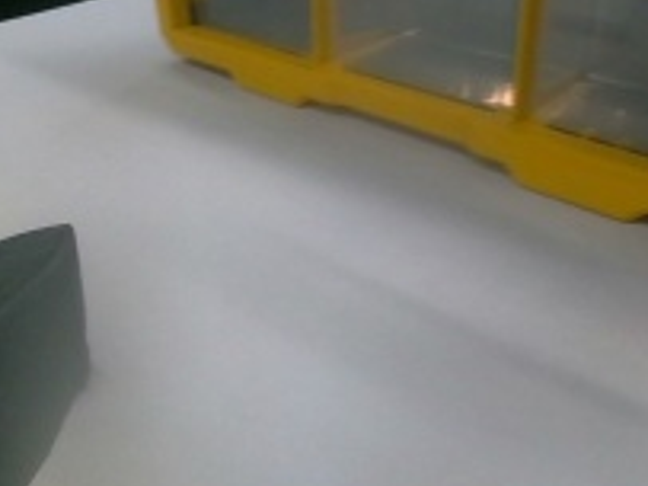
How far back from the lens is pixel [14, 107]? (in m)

Around 0.406 meters

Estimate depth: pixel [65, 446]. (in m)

Around 0.199 meters

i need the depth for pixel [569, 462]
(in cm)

Around 18.3 centimeters

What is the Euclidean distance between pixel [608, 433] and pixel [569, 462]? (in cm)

Around 1.5 centimeters

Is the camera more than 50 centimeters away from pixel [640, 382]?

No

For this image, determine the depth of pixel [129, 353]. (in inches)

Around 9.0 inches

